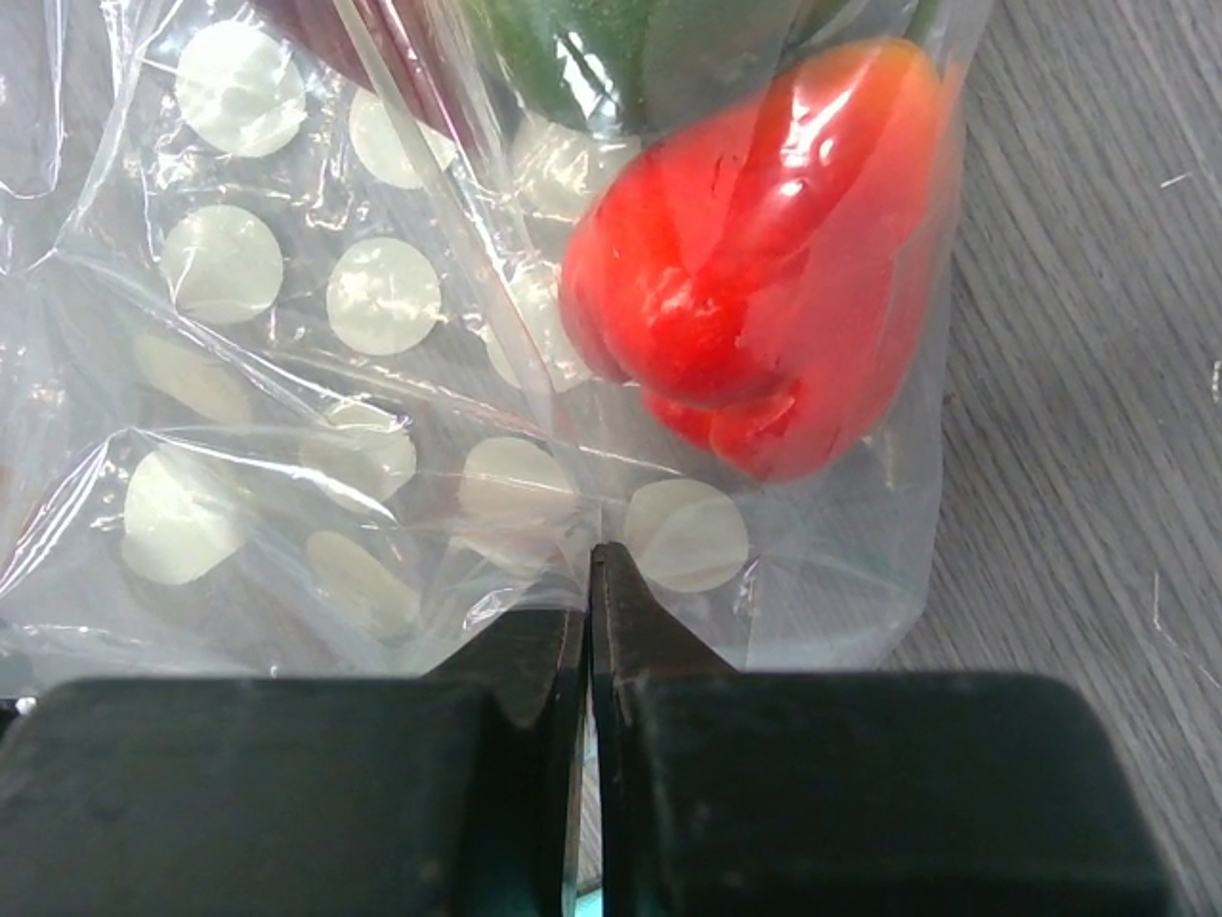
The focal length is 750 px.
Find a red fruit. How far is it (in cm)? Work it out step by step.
Position in the image: (728, 268)
Edges: (707, 121), (841, 363)
Apparent size = sqrt((841 - 707)**2 + (363 - 121)**2) = 277 px
Actual size ~ 4.4 cm
Depth = focal length * actual size / apparent size = 750 * 4.4 / 277 = 11.9 cm
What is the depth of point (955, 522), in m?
0.164
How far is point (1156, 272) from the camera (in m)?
0.148
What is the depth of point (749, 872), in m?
0.030
